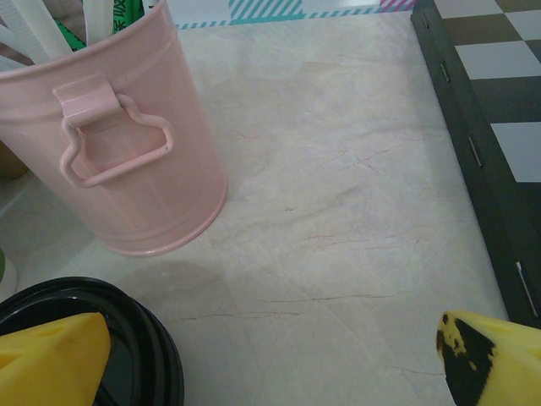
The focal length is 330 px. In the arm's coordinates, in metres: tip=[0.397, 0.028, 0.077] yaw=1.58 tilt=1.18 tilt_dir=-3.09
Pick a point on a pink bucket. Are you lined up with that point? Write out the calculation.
Pink bucket: at (127, 143)
Spot straight below the gripper: (288, 384)
Offset right in the image ≈ -0.057 m
Offset up in the image ≈ 0.075 m
Image right, in the arm's axes = (cos(yaw), sin(yaw)) = (cos(1.58), sin(1.58)) = (-0.009, 1.000)
Image up, in the arm's axes = (-sin(yaw), cos(yaw)) = (-1.000, -0.009)
Move = offset right · image right + offset up · image up = -0.057 · (-0.009, 1.000) + 0.075 · (-1.000, -0.009) = (-0.074, -0.058) m
New position = tip + move = (0.397, 0.028) + (-0.074, -0.058) = (0.323, -0.030) m
Distance to move = √((-0.074)² + (-0.058)²) = 0.094 m
Lined up (within 0.02 m)? 0.094 ≥ 0.02, so no
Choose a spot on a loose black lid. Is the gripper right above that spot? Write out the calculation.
Loose black lid: at (139, 364)
Spot straight below the gripper: (288, 384)
Offset right in the image ≈ -0.048 m
Offset up in the image ≈ -0.002 m
Image right, in the arm's axes = (cos(yaw), sin(yaw)) = (cos(1.58), sin(1.58)) = (-0.009, 1.000)
Image up, in the arm's axes = (-sin(yaw), cos(yaw)) = (-1.000, -0.009)
Move = offset right · image right + offset up · image up = -0.048 · (-0.009, 1.000) + (-0.002) · (-1.000, -0.009) = (0.002, -0.048) m
New position = tip + move = (0.397, 0.028) + (0.002, -0.048) = (0.399, -0.020) m
Distance to move = √(0.002² + (-0.048)²) = 0.048 m
Lined up (within 0.02 m)? 0.048 ≥ 0.02, so no
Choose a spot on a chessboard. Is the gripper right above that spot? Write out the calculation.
Chessboard: at (491, 101)
Spot straight below the gripper: (288, 384)
Offset right in the image ≈ 0.118 m
Offset up in the image ≈ 0.123 m
Image right, in the arm's axes = (cos(yaw), sin(yaw)) = (cos(1.58), sin(1.58)) = (-0.009, 1.000)
Image up, in the arm's axes = (-sin(yaw), cos(yaw)) = (-1.000, -0.009)
Move = offset right · image right + offset up · image up = 0.118 · (-0.009, 1.000) + 0.123 · (-1.000, -0.009) = (-0.124, 0.117) m
New position = tip + move = (0.397, 0.028) + (-0.124, 0.117) = (0.273, 0.145) m
Distance to move = √((-0.124)² + 0.117²) = 0.170 m
Lined up (within 0.02 m)? 0.170 ≥ 0.02, so no
